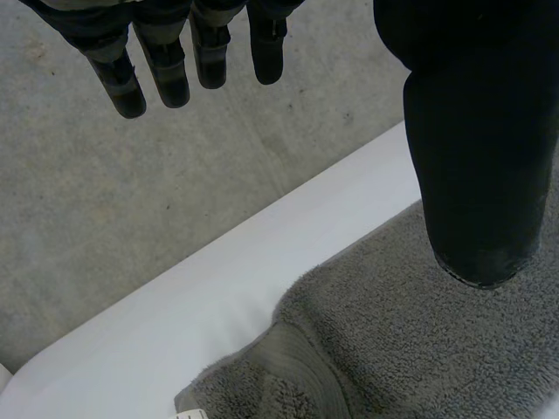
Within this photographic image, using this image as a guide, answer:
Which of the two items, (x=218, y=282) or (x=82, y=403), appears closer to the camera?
(x=82, y=403)

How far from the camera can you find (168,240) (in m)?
0.640

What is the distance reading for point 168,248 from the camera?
0.642m

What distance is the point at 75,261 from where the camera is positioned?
58.7 cm

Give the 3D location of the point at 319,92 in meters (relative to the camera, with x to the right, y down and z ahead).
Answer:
(0.081, -0.251, 0.712)

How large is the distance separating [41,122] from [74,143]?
0.054m

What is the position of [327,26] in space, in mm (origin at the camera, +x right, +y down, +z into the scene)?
(96, -381, 698)

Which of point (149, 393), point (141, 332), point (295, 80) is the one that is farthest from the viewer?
point (295, 80)

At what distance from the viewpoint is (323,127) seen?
0.727 metres

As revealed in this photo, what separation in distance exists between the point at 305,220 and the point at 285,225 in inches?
1.45

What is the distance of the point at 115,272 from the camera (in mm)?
614

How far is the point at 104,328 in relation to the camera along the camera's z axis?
21.48 inches

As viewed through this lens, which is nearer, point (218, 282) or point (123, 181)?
point (218, 282)

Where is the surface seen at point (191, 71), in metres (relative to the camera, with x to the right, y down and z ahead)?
(-0.158, -0.252, 0.609)

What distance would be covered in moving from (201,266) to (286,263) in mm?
187

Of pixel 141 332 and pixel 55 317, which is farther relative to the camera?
pixel 55 317

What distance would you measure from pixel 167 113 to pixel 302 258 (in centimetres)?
36.1

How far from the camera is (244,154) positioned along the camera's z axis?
0.672 metres

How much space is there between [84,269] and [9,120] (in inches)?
10.31

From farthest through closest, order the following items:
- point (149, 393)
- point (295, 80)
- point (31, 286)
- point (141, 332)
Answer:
1. point (295, 80)
2. point (31, 286)
3. point (141, 332)
4. point (149, 393)

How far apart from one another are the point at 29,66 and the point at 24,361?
48.3 cm

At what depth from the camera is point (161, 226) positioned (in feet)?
2.073

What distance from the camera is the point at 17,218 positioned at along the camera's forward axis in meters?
0.546
